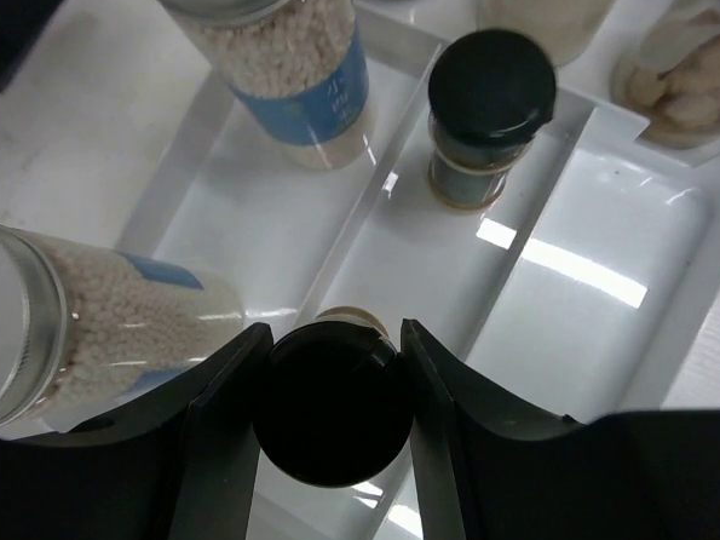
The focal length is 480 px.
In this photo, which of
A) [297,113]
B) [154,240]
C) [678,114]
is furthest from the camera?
[154,240]

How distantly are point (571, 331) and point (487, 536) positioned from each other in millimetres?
199

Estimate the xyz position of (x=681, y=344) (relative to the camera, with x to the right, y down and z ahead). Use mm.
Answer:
(148, 34, 219)

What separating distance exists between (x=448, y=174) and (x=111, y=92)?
0.222 metres

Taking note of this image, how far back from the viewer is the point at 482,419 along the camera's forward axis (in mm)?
72

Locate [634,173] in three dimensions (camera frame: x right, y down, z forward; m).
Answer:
(0.142, -0.050, 0.246)

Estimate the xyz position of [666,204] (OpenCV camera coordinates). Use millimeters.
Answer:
(156, -34, 242)

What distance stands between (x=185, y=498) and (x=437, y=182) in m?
0.189

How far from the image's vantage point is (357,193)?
0.862ft

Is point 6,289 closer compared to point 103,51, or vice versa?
point 6,289

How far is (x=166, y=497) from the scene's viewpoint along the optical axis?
2.55 inches

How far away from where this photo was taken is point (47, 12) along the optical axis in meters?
0.256

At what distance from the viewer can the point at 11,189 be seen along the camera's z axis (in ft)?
0.955

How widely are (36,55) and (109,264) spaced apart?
0.235m

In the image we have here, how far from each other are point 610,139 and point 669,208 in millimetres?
47

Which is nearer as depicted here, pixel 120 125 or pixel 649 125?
pixel 649 125

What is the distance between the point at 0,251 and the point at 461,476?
0.401 feet

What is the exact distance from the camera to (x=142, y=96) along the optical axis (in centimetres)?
28.8

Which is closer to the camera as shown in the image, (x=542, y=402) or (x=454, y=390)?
(x=454, y=390)

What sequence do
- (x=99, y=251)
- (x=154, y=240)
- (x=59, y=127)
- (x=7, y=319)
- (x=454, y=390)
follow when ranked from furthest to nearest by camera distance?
(x=59, y=127)
(x=154, y=240)
(x=99, y=251)
(x=7, y=319)
(x=454, y=390)

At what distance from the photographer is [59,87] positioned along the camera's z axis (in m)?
0.296

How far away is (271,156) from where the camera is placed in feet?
0.889

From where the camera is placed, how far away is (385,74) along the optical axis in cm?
26.8
